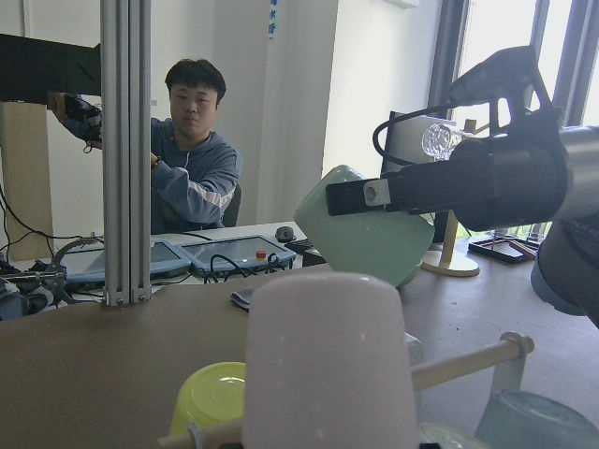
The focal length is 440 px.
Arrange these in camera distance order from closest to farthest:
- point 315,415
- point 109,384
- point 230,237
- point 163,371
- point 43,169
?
point 315,415, point 109,384, point 163,371, point 43,169, point 230,237

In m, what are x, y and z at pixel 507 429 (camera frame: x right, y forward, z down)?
(0.113, 0.237, 0.111)

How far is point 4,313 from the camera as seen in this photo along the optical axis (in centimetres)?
63.1

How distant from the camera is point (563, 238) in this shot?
35.6 cm

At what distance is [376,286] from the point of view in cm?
12.8

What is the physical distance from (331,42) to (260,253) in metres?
1.591

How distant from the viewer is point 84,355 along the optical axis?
53.6 cm

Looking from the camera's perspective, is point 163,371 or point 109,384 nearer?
point 109,384

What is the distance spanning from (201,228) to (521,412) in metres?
1.352

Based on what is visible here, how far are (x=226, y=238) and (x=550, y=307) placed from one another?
87.7cm

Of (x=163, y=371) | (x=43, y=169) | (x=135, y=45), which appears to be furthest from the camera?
(x=43, y=169)

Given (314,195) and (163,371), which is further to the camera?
(163,371)

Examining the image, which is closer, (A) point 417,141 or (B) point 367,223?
(B) point 367,223

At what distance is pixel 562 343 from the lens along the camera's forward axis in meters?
0.671

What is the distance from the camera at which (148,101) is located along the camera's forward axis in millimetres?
625

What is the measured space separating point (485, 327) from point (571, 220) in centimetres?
42.9

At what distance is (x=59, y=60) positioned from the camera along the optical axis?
1.049 metres

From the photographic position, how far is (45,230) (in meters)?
1.126

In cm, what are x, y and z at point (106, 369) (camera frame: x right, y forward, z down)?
(-22.8, 51.2, 16.8)

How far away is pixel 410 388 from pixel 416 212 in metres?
0.189

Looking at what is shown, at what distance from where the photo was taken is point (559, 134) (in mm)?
299

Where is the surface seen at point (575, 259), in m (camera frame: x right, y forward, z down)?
(0.221, 0.349, 0.026)
